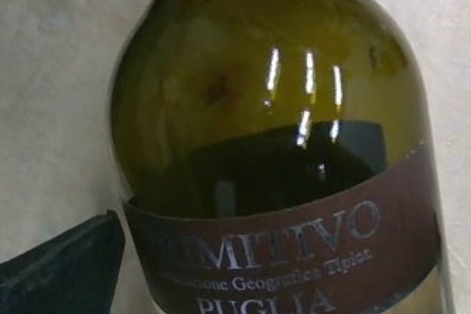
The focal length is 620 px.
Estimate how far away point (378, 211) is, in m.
0.118
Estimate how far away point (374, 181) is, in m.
0.118
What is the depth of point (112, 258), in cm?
13.5
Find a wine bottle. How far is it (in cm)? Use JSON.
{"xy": [269, 128], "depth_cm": 11.4}
